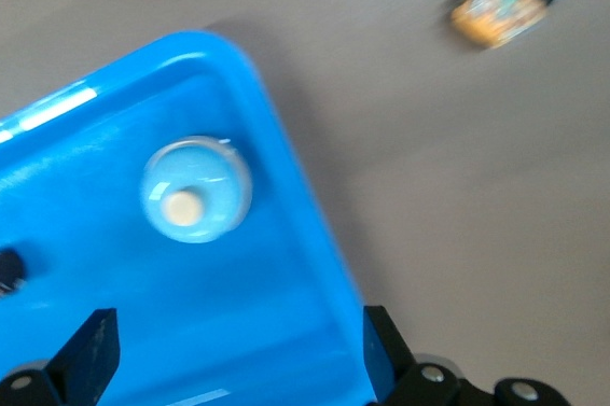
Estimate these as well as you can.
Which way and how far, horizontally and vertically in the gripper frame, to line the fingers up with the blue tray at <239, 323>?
Left by 0.008 m, then down by 0.069 m.
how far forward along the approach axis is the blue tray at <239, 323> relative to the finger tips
Roughly 0.125 m.
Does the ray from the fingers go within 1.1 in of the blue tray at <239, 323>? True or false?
false
